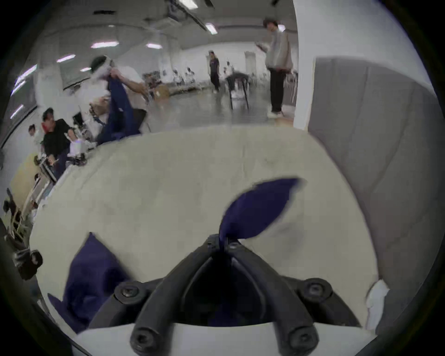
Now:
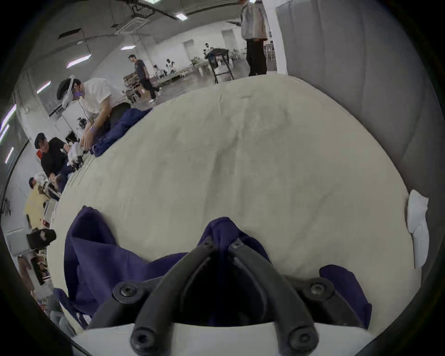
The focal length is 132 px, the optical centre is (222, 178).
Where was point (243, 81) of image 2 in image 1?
[266, 130]
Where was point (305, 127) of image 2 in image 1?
[320, 223]
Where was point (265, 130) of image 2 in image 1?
[284, 223]
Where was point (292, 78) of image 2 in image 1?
[312, 139]
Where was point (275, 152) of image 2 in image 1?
[288, 255]
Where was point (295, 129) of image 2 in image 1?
[311, 226]
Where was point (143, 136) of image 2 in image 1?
[150, 171]
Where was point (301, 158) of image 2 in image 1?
[308, 263]
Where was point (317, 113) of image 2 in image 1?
[333, 203]
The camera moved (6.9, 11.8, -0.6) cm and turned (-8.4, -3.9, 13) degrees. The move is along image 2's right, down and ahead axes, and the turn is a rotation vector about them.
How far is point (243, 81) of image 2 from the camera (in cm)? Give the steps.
In image 1: (266, 130)
Lens distortion: too large to triangulate
Depth by eye ≈ 50.5 cm
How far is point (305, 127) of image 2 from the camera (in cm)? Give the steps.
In image 1: (320, 223)
Lens distortion: too large to triangulate
Depth by eye ≈ 22.3 cm
